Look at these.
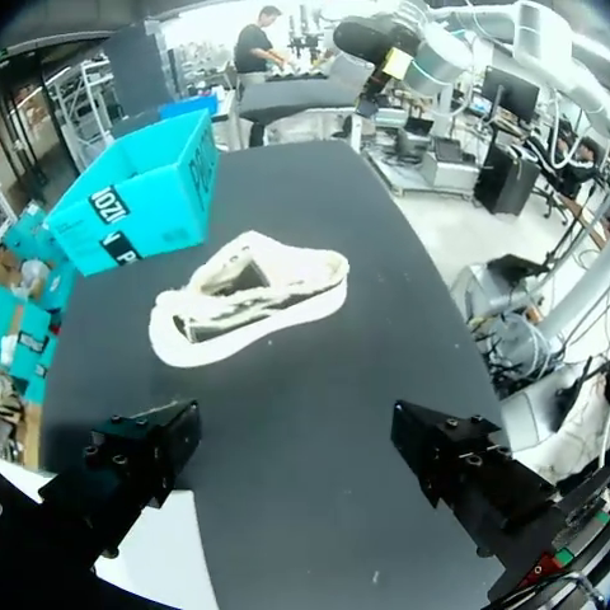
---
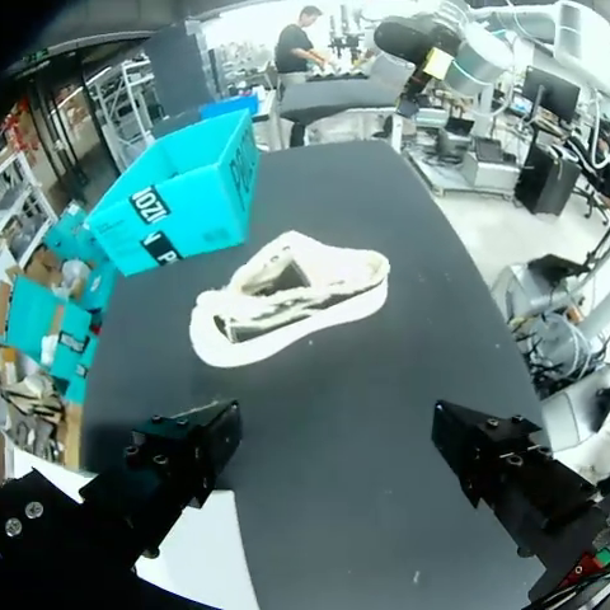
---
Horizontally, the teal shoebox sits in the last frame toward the left.
